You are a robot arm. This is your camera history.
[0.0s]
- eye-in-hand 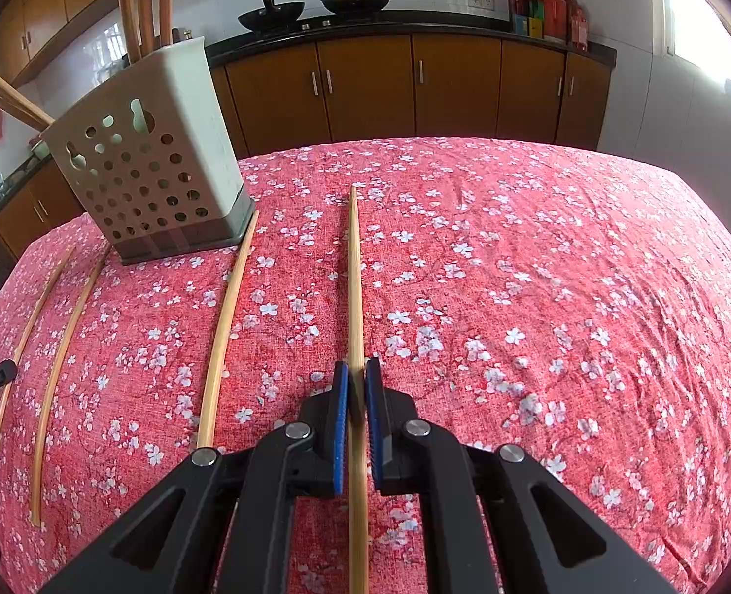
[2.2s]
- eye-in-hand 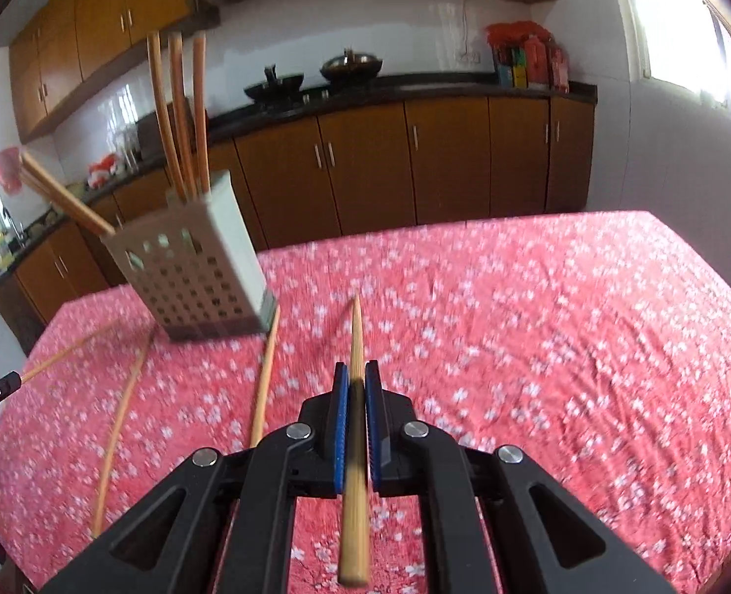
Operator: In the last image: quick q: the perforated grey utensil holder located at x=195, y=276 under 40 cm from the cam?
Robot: Yes
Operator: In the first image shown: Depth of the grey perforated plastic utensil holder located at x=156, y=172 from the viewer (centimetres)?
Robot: 14.4 cm
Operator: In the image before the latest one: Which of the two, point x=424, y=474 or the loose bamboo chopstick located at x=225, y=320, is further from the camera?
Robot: The loose bamboo chopstick located at x=225, y=320
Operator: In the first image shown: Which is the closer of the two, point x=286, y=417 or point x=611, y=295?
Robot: Point x=286, y=417
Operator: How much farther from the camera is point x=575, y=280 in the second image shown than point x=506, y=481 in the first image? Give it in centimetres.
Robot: 21.6 cm
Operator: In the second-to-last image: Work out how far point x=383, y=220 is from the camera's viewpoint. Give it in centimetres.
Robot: 19.8 cm
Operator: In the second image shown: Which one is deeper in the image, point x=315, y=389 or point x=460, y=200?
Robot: Point x=460, y=200
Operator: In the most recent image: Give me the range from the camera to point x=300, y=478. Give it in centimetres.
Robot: 6.1 cm
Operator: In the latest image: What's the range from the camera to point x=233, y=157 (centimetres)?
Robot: 114.4 cm
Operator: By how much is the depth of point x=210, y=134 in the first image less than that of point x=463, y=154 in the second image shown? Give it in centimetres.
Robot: 111.1 cm
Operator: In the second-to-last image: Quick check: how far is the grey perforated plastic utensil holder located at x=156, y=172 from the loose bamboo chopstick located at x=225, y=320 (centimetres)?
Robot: 10.5 cm
